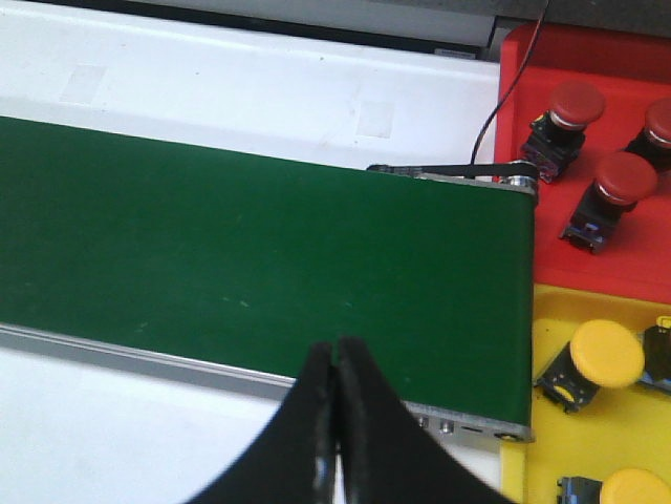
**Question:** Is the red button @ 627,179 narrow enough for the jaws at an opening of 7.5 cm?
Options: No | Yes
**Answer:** Yes

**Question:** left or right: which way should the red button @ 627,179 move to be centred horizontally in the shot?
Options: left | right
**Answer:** left

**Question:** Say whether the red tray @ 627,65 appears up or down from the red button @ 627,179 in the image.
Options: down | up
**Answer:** up

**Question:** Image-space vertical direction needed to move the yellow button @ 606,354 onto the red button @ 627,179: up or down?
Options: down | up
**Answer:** up

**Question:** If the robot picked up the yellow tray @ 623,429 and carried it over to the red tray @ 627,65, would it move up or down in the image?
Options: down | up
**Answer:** up

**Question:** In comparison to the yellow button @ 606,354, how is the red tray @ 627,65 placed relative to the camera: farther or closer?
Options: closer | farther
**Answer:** farther

